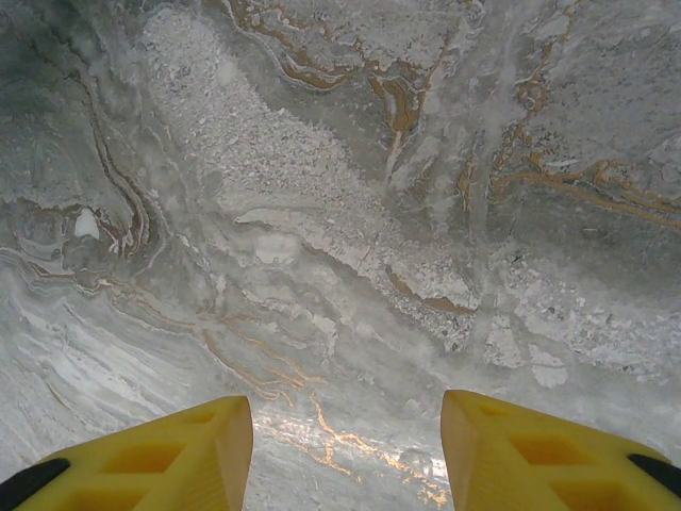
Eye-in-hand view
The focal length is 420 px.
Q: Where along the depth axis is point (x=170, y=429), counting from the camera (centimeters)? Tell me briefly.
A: Point (x=170, y=429) has a depth from the camera of 7.4 centimeters.
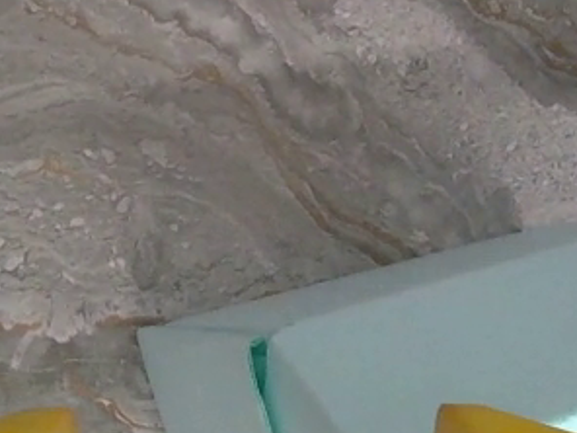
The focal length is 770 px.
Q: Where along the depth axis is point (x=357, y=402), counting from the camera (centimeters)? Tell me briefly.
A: Point (x=357, y=402) has a depth from the camera of 14.0 centimeters.
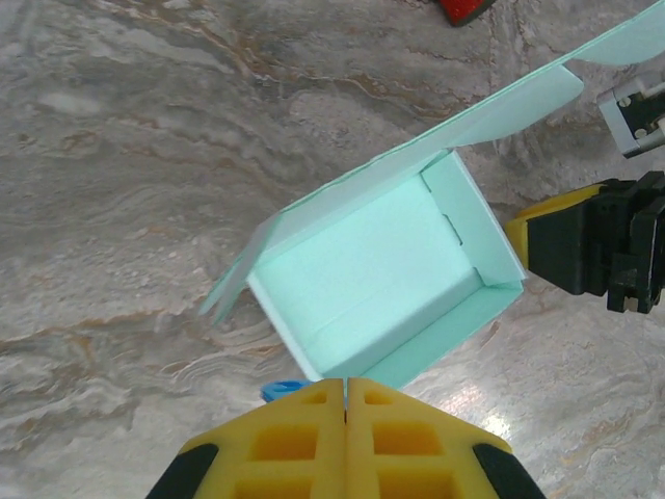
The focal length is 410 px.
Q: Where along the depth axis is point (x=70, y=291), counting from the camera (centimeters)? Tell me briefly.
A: Point (x=70, y=291) has a depth from the camera of 23.8 centimeters.
